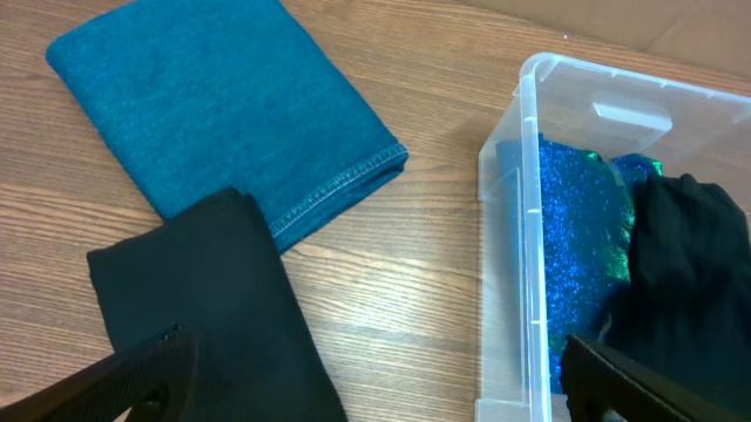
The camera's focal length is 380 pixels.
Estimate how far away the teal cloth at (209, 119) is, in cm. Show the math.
Physical size: about 22.3 cm
Opposite edges: (133, 178), (313, 41)
Apparent size = sqrt((313 - 133)^2 + (178 - 41)^2) = 226 px
Depth = focal length * physical size / apparent size = 380 * 22.3 / 226 = 37.5 cm
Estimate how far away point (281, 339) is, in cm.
29.0
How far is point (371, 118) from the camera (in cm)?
38.0
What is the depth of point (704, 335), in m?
0.297
